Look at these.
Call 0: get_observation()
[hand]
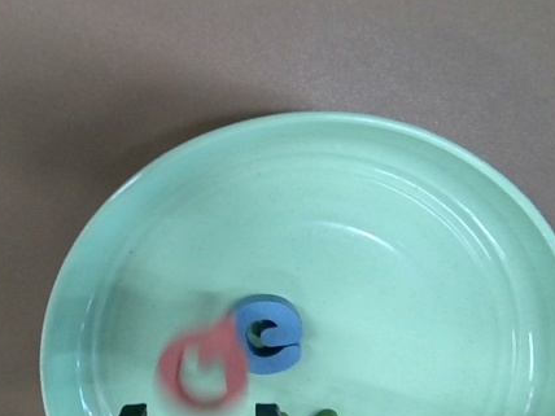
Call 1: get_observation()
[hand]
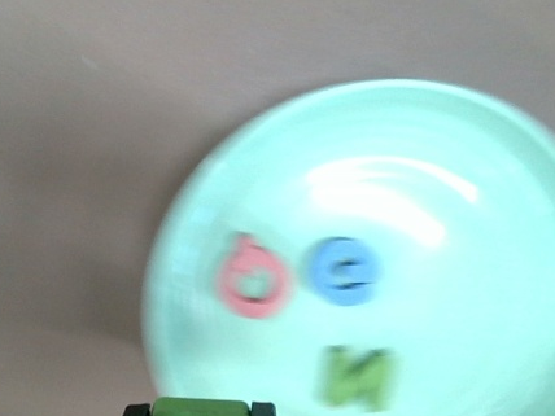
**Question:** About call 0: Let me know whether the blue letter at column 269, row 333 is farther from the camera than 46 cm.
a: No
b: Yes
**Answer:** a

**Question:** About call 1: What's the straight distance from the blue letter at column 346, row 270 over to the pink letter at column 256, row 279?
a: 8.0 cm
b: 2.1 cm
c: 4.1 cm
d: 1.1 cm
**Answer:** c

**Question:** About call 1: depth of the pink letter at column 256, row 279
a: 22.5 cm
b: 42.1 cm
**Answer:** a

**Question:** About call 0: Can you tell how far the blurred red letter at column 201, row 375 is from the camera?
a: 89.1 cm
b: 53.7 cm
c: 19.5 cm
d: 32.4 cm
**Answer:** c

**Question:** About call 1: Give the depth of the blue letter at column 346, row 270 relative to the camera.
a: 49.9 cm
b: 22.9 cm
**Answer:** b

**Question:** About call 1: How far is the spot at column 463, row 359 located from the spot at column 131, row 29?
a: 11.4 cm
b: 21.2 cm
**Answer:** b

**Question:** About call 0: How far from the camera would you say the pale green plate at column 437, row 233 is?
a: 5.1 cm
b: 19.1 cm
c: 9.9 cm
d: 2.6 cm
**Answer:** b

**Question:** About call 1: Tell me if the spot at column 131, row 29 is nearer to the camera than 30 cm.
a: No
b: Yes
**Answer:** b

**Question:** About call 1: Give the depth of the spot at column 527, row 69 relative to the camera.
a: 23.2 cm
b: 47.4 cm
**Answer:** a

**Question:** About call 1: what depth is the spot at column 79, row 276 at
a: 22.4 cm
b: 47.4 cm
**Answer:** a

